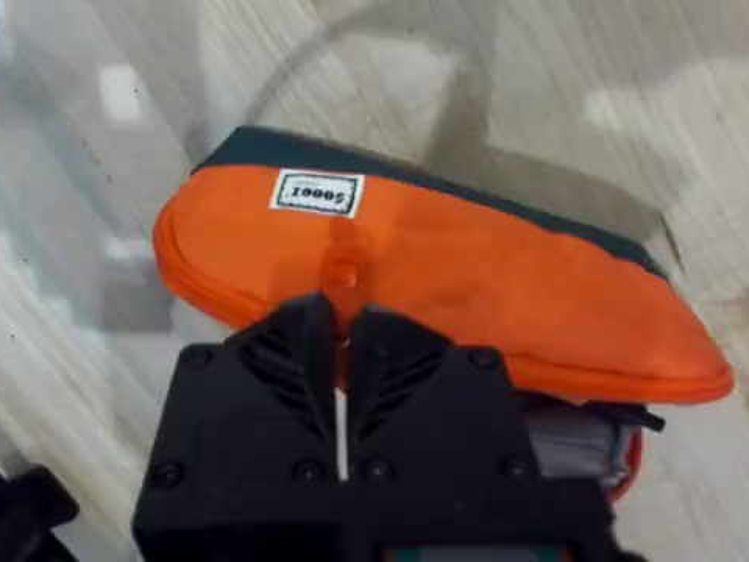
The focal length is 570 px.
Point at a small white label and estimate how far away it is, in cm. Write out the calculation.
Location: (317, 192)
Endpoints: (275, 187), (359, 196)
Apparent span = √((359 − 275)² + (196 − 187)²) = 84 px
Real span ≈ 3.5 cm
Distance = focal length × real span ÷ apparent span = 570 × 3.5 ÷ 84 = 23.8 cm
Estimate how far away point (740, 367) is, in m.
0.276
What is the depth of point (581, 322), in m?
0.216
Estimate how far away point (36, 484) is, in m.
0.388
